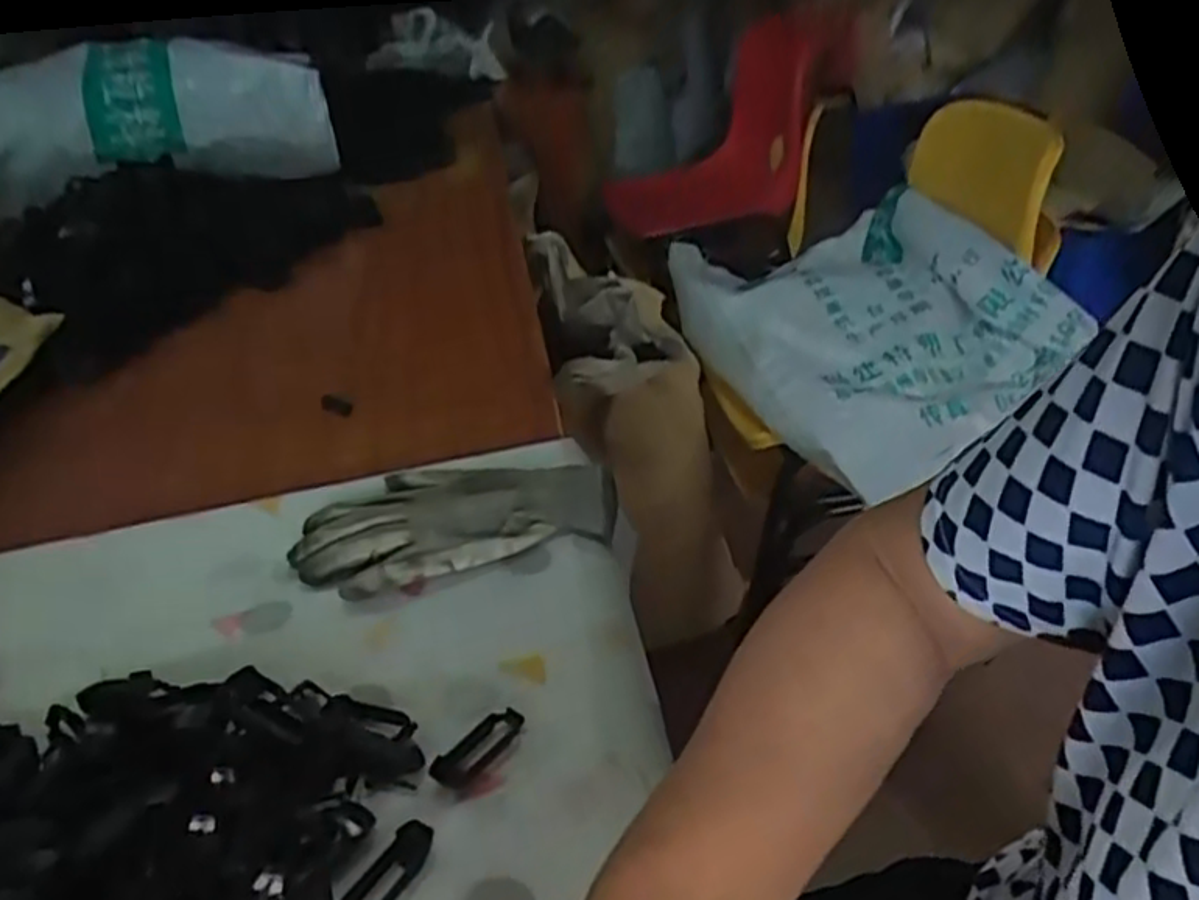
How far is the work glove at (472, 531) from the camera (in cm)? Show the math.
Edges: (287, 557), (614, 483)
Real size: about 23.1 cm
Size in pixels = sqrt((614 - 287)^2 + (557 - 483)^2) = 335 px
Focal length: about 910 px
Depth = focal length * real size / size in pixels = 910 * 23.1 / 335 = 62.7 cm
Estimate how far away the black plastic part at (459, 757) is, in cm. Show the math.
Edges: (438, 783), (521, 714)
Real size: about 5.6 cm
Size in pixels = sqrt((521 - 438)^2 + (783 - 714)^2) = 108 px
Depth = focal length * real size / size in pixels = 910 * 5.6 / 108 = 47.2 cm
